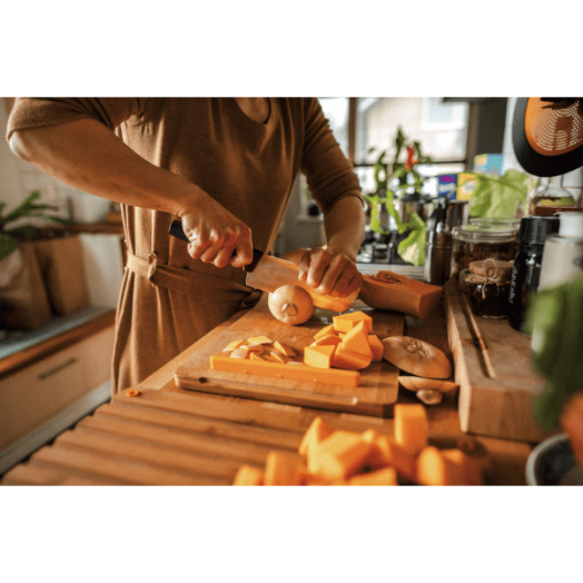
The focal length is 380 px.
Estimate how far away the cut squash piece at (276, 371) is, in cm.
66.8
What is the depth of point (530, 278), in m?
0.682
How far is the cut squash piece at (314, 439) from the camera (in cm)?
46.3
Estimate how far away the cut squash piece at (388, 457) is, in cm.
42.3
